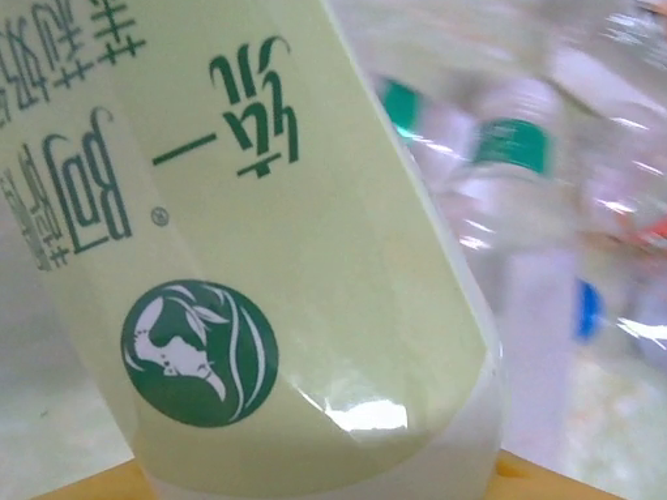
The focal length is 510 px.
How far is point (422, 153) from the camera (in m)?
0.22
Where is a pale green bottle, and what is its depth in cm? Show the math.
Location: (298, 296)
Opposite edges: (65, 319), (398, 141)
Apparent span = sqrt((398 - 65)^2 + (319 - 141)^2) = 378 px
Physical span: about 4.7 cm
Depth = focal length * physical span / apparent span = 510 * 4.7 / 378 = 6.3 cm
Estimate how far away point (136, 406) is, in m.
0.06
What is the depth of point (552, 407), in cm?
26.2
